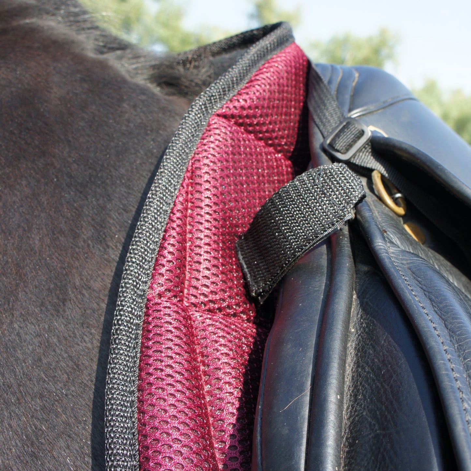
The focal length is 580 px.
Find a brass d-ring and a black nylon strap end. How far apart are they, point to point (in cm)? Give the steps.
Brass d-ring: pixel (387, 195), depth ~ 39.3 cm
Black nylon strap end: pixel (296, 224), depth ~ 36.6 cm
Gap in the image plane ~ 6.7 cm
Depth gap = 39.3 - 36.6 = 2.7 cm
Distance = sqrt(gap in the image plane**2 + depth gap**2) = sqrt(6.7**2 + 2.7**2) = 7.2 cm
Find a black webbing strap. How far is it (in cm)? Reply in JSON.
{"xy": [360, 147], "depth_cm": 39.5}
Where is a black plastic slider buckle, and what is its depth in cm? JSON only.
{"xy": [353, 144], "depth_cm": 39.6}
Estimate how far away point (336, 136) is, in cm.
40.0
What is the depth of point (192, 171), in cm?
38.1
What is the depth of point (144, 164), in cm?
39.9
